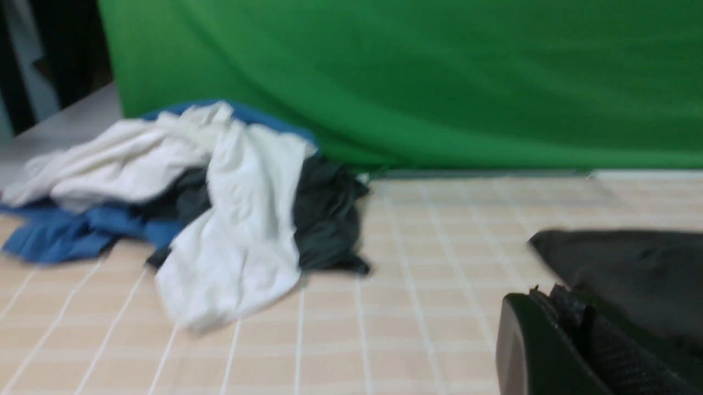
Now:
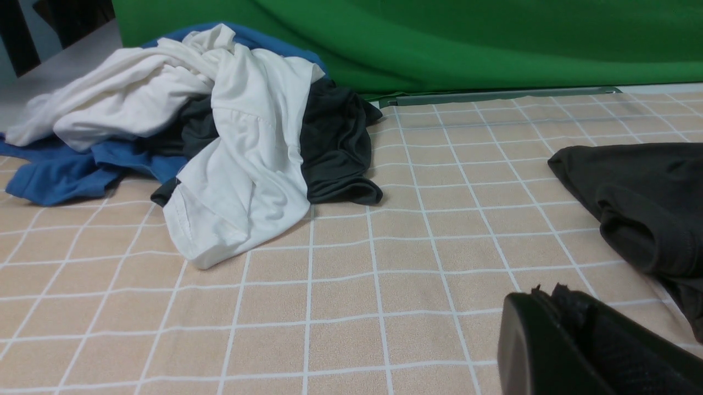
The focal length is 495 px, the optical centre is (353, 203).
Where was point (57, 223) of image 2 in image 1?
[48, 285]
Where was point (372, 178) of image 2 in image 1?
[360, 250]
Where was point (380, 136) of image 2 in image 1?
[368, 209]
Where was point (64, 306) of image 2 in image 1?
[51, 371]
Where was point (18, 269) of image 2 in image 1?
[7, 330]
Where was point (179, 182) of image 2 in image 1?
[172, 249]
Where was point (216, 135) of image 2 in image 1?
[211, 205]
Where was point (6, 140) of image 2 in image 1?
[2, 200]
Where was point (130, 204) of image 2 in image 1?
[123, 268]
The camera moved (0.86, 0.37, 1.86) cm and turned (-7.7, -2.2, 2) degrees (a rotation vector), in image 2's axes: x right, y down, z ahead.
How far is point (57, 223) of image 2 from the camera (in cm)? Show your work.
Same point in image 1: (48, 285)
Lens distortion: small
Without the rotation = (48, 285) rotated by (7.7, 2.2, -2) degrees = (79, 227)
Shift in x = 79 − 57 = 22 px
Pixels from centre = 79 − 353 = -274 px
Depth = (focal length × move right − pixels from centre × move ahead) / shift = (495 × 0.86 − (-274) × 1.86) / 22 = (425.7 − (-509.64)) / 22 = 935.34 / 22 = 42.5 cm
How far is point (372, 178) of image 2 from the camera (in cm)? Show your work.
Same point in image 1: (360, 250)
Lens distortion: small
Without the rotation = (360, 250) rotated by (7.7, 2.2, -2) degrees = (379, 183)
Shift in x = 379 − 372 = 7 px, too small to triangulate
Depth ≈ 46.3 cm
